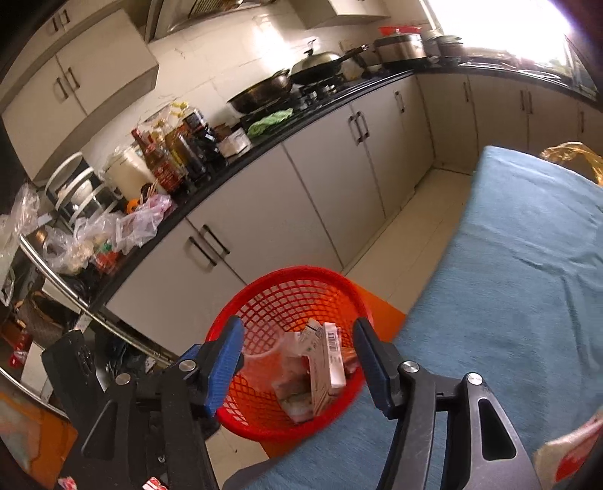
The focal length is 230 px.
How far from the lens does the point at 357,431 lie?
13.8 cm

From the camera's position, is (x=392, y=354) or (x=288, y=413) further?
(x=288, y=413)

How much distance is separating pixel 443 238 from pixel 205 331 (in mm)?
1205

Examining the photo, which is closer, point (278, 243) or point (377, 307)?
point (377, 307)

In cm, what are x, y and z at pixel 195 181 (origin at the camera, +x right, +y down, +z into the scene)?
(-32.8, -25.5, 66.5)

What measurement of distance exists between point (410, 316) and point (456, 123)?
60.83 inches

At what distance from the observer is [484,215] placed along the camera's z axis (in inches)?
8.25

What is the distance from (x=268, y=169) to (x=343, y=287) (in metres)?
0.579

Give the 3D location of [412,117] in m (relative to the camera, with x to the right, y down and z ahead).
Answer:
(0.692, -0.853, 1.059)

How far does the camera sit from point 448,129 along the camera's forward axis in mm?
1106

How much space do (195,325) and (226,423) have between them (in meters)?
0.648

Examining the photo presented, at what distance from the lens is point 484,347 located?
0.133 metres

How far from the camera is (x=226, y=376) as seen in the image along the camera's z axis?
3.28 inches

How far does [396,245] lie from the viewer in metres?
1.155

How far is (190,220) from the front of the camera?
614 millimetres

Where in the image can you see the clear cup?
(264,360)

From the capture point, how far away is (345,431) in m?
0.141
